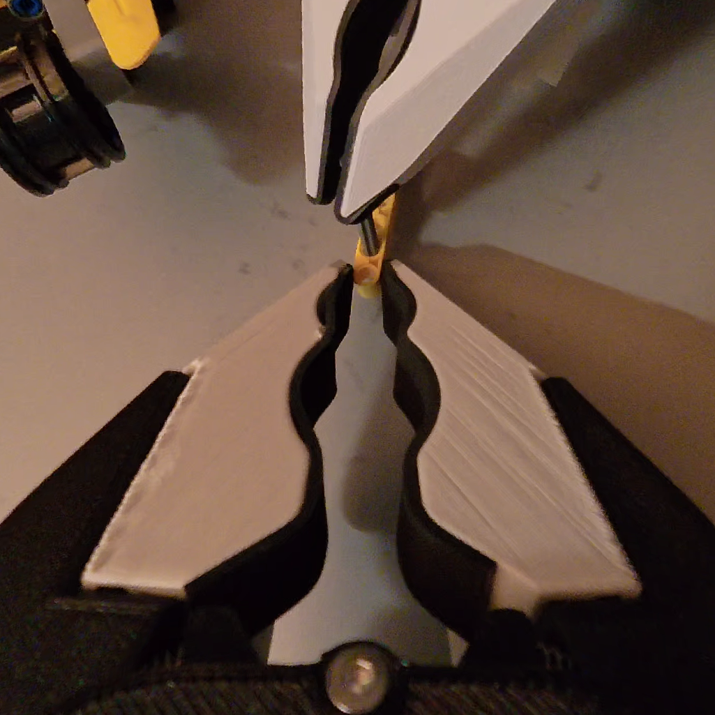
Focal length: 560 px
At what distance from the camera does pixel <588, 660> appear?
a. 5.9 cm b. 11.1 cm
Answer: a
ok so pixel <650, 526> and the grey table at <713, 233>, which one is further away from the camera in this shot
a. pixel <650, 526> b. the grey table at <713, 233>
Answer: b
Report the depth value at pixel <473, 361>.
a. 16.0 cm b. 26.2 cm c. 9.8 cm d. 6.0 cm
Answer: c
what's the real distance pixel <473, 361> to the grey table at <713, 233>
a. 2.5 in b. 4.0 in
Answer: b
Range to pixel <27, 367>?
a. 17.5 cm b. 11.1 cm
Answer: a
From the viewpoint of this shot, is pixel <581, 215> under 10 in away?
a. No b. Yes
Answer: b
